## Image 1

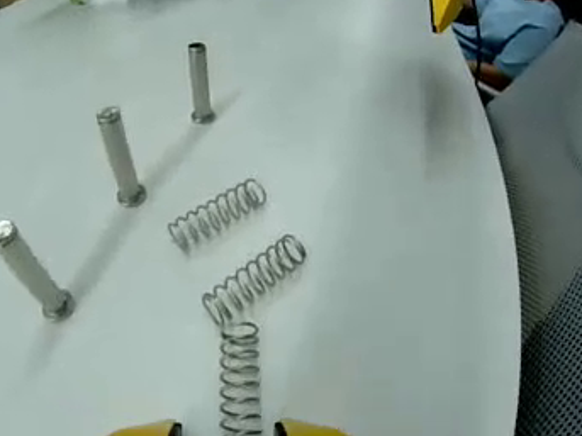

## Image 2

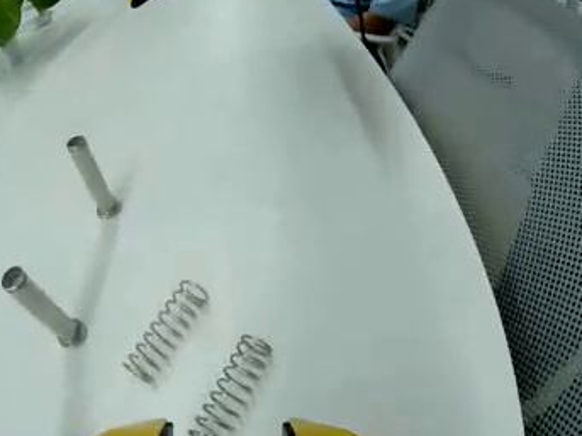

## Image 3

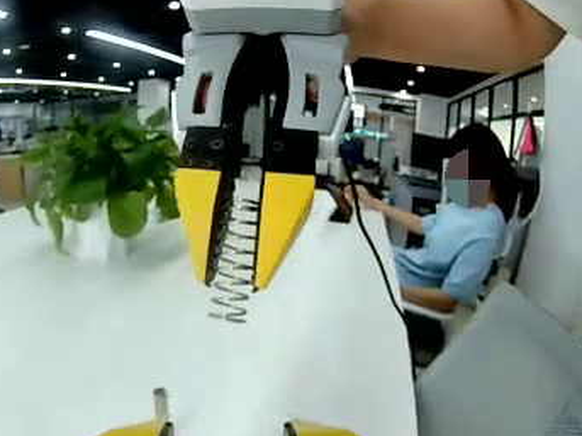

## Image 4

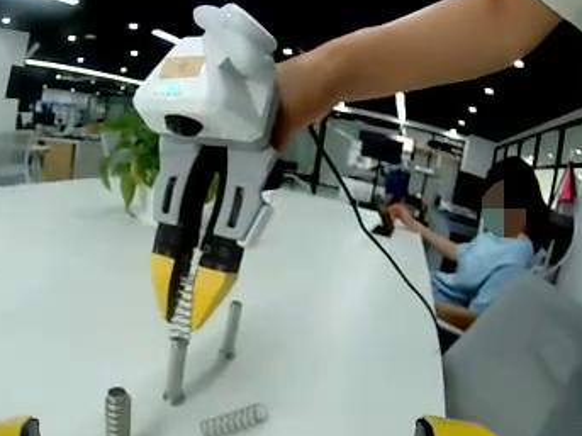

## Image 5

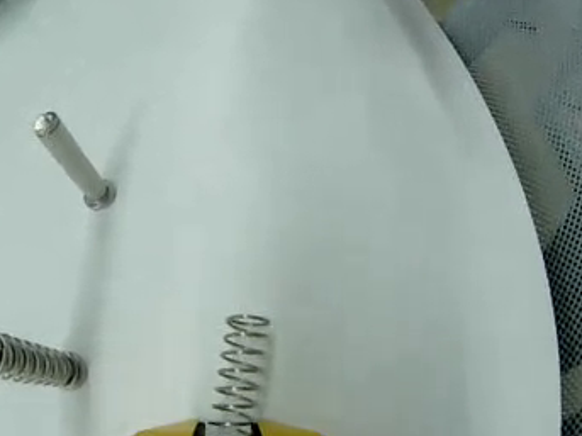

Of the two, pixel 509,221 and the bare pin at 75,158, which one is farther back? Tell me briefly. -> Pixel 509,221.
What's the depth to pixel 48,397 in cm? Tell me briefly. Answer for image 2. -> The camera is 12.9 centimeters from pixel 48,397.
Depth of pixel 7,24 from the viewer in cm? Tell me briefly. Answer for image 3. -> Maybe 336.7 centimeters.
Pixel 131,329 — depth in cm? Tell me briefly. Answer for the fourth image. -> It's 33.2 centimeters away.
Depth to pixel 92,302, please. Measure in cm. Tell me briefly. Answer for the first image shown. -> About 14.4 centimeters from the camera.
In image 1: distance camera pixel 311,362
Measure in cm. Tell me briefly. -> Depth: 14.1 centimeters.
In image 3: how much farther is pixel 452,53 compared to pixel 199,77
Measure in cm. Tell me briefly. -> Roughly 10.1 centimeters farther from the camera.
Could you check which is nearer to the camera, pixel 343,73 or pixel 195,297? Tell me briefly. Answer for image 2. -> Pixel 195,297, I think.
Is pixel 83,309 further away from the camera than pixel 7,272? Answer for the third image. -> no
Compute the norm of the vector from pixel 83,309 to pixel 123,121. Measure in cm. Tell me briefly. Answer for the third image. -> Roughly 34.8 centimeters.
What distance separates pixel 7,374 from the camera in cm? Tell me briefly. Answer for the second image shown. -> Depth: 13.3 centimeters.
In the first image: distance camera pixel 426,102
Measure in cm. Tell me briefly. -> About 31.6 centimeters.
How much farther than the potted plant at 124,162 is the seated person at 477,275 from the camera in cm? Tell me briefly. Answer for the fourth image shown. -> by 30.8 centimeters
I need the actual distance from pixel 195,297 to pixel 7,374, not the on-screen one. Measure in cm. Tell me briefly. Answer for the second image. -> Around 11.6 centimeters.
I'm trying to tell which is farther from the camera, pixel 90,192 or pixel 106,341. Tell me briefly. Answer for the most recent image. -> Pixel 90,192, by depth.
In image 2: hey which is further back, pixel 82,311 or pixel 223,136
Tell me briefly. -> I'd go with pixel 223,136.
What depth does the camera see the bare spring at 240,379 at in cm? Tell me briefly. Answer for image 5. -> It's about 12.8 centimeters away.
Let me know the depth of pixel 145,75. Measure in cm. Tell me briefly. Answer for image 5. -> It's about 21.5 centimeters away.
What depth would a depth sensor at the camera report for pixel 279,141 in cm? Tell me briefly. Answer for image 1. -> Close to 23.9 centimeters.
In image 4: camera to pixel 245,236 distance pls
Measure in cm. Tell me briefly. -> It's about 22.7 centimeters away.
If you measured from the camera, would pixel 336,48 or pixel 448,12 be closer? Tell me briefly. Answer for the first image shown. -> Pretty sure it's pixel 448,12.
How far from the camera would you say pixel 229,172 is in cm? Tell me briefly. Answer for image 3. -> Pixel 229,172 sits about 16.2 centimeters away.
